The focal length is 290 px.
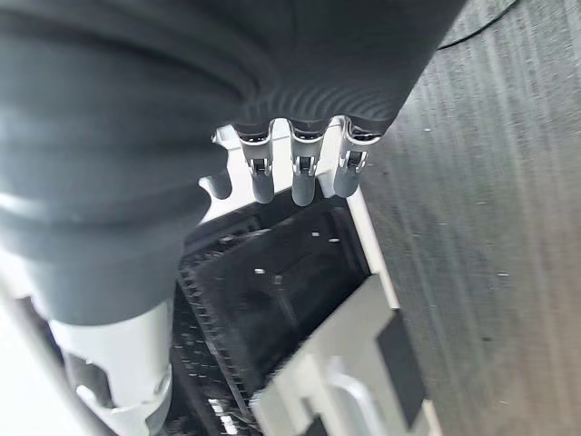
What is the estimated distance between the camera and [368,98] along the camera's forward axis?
80mm

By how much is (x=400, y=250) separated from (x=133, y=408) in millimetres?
837

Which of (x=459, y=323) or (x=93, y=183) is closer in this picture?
(x=93, y=183)

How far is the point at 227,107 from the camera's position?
0.205ft

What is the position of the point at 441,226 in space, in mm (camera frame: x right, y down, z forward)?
(409, -17, 713)

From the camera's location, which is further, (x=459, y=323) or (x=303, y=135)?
(x=459, y=323)

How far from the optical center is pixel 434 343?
878mm

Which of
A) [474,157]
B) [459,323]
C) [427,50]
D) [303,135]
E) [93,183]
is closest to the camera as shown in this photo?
[93,183]

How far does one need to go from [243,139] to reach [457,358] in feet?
3.23

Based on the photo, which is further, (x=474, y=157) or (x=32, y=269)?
(x=474, y=157)

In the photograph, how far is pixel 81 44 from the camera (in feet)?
0.13

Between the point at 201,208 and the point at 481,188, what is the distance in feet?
2.38

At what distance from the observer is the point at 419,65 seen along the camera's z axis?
75 millimetres

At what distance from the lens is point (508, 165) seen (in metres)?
0.57

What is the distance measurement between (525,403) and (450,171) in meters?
0.67

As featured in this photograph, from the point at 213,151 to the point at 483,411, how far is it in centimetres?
116.9

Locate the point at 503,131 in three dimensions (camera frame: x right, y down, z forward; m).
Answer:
(0.442, -0.200, 0.559)

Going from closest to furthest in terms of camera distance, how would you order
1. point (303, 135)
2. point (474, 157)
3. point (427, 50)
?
point (427, 50) → point (303, 135) → point (474, 157)

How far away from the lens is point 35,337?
0.913 feet

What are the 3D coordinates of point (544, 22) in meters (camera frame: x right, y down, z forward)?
(0.444, -0.352, 0.459)

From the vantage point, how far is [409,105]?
2.129ft

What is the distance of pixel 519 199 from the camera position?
0.58 meters
